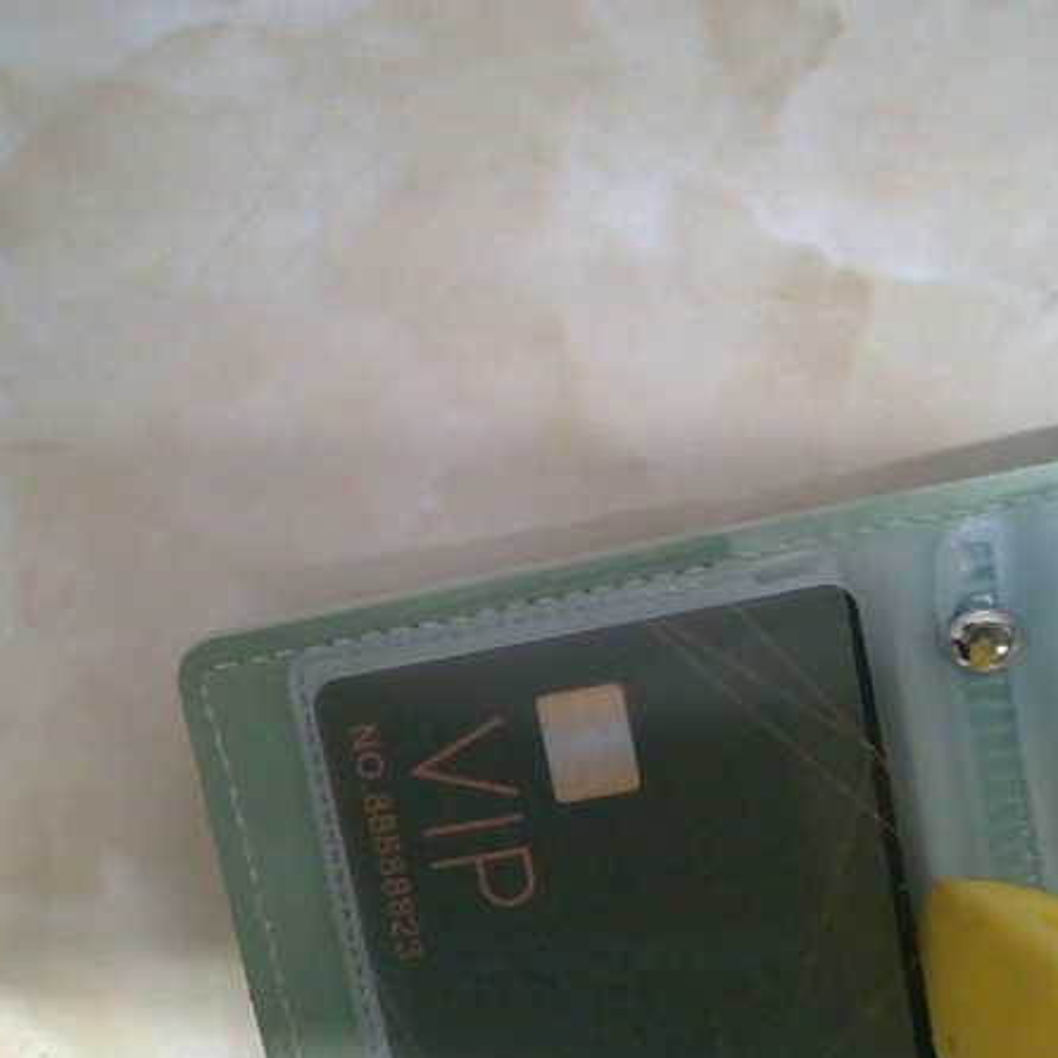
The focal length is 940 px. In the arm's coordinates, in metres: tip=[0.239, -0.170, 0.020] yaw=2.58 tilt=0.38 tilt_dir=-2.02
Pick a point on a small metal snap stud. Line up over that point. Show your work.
Small metal snap stud: pixel (980, 633)
Spot straight below the gripper: (449, 916)
Error right in the picture ≈ 0.052 m
Error up in the picture ≈ 0.029 m
Picture right, in the arm's axes = (cos(yaw), sin(yaw)) = (cos(2.58), sin(2.58)) = (-0.846, 0.533)
Picture up, in the arm's axes = (-sin(yaw), cos(yaw)) = (-0.533, -0.846)
Move = error right · picture right + error up · picture up = 0.052 · (-0.846, 0.533) + 0.029 · (-0.533, -0.846) = (-0.059, 0.003) m
Target = tip + move = (0.239, -0.170) + (-0.059, 0.003) = (0.180, -0.167) m
Distance to move = √((-0.059)² + 0.003²) = 0.059 m
Lined up before moving (within 0.02 m)? 0.059 ≥ 0.02, so no
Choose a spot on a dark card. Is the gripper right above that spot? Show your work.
Dark card: pixel (647, 883)
Spot straight below the gripper: (449, 916)
Error right in the picture ≈ 0.020 m
Error up in the picture ≈ 0.004 m
Picture right, in the arm's axes = (cos(yaw), sin(yaw)) = (cos(2.58), sin(2.58)) = (-0.846, 0.533)
Picture up, in the arm's axes = (-sin(yaw), cos(yaw)) = (-0.533, -0.846)
Move = error right · picture right + error up · picture up = 0.020 · (-0.846, 0.533) + 0.004 · (-0.533, -0.846) = (-0.019, 0.007) m
Target = tip + move = (0.239, -0.170) + (-0.019, 0.007) = (0.220, -0.163) m
Distance to move = √((-0.019)² + 0.007²) = 0.02025 m
Lined up (within 0.02 m)? 0.02025 ≥ 0.02, so no
